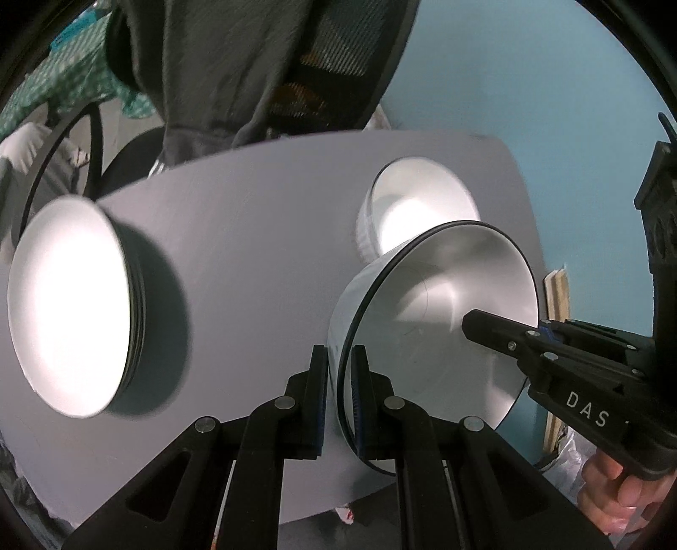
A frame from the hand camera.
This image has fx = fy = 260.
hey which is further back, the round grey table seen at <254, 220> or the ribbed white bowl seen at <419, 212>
The ribbed white bowl.
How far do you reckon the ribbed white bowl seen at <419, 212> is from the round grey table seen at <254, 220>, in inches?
5.6 inches.
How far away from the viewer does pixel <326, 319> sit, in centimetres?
20.2 centimetres.
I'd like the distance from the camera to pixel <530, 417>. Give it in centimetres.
33.5 centimetres.
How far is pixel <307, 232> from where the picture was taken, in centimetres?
20.0 centimetres.
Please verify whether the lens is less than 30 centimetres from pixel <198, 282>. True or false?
True.
